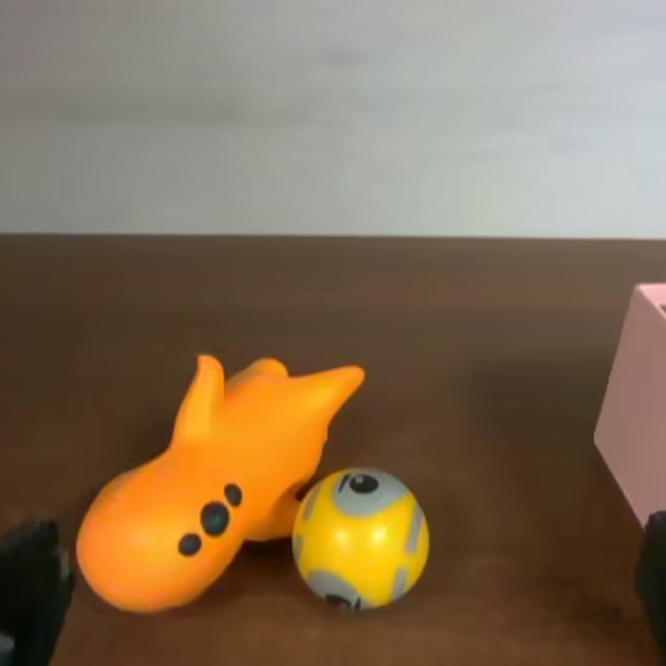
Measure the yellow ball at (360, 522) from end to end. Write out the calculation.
Actual size ≈ 5.6 cm
Edge pixels: (360, 468), (360, 609)
Size in the image = 609 - 468 = 141 px
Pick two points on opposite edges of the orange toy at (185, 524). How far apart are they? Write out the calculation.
Actual size ≈ 12.8 cm
Edge pixels: (124, 609), (294, 377)
Size in the image = √((294 - 124)² + (609 - 377)²) = 288 px
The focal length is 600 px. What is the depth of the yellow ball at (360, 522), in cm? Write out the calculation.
Distance from the camera = focal length × actual size / size in the image = 600 × 5.6 / 141 = 23.8 cm
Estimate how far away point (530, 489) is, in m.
0.322
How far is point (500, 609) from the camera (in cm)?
26.2
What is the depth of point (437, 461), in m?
0.340
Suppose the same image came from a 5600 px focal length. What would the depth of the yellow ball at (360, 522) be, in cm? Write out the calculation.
Distance from the camera = focal length × actual size / size in the image = 5600 × 5.6 / 141 = 222.4 cm
